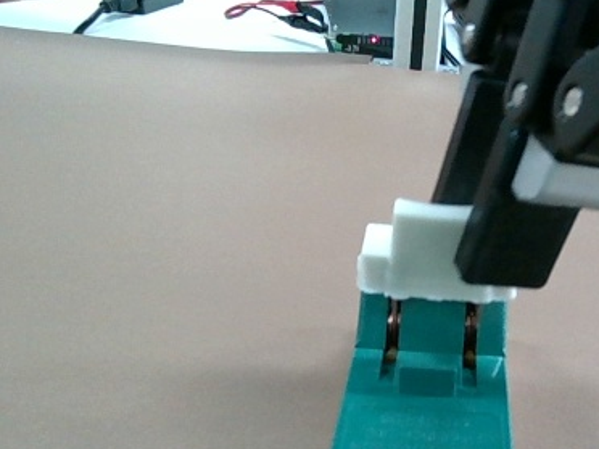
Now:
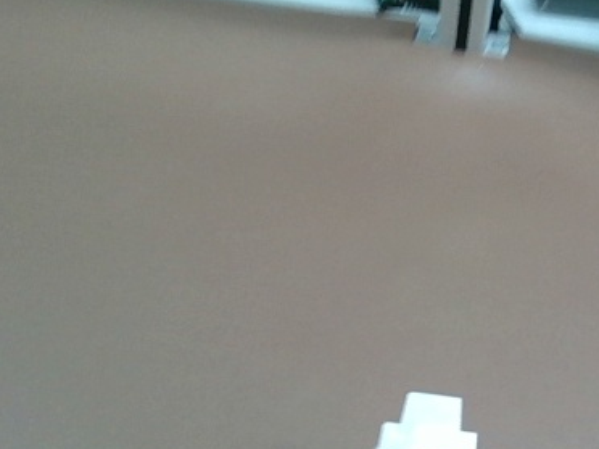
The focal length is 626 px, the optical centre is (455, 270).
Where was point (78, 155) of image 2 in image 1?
[15, 123]
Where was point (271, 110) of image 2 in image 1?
[229, 101]
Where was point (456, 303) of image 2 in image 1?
hidden
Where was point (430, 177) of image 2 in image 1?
[399, 139]
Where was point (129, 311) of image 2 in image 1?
[63, 221]
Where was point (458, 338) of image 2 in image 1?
hidden
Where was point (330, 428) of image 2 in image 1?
[310, 302]
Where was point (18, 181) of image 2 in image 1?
out of view
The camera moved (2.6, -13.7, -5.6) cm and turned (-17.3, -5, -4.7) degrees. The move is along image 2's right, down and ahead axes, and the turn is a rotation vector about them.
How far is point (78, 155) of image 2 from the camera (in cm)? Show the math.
Match in image 1: (15, 123)
Lens distortion: small
Without the rotation = (15, 123) rotated by (17.3, 5, 4.7) degrees = (63, -121)
Shift in y = -121 - 155 = -276 px
Pixels from centre = -121 - 270 = -391 px
Depth = (focal length * move down - pixels from centre * move ahead) / shift = (626 * (-13.7) - (-391) * (-5.6)) / (-276) = (-8576.2 - 2189.6) / (-276) = -10765.8 / (-276) = 39.0 cm
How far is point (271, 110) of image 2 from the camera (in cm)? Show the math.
Match in image 1: (229, 101)
Lens distortion: small
Without the rotation = (229, 101) rotated by (17.3, 5, 4.7) degrees = (286, -138)
Shift in y = -138 - 110 = -248 px
Pixels from centre = -138 - 270 = -408 px
Depth = (focal length * move down - pixels from centre * move ahead) / shift = (626 * (-13.7) - (-408) * (-5.6)) / (-248) = (-8576.2 - 2284.8) / (-248) = -10861 / (-248) = 43.8 cm
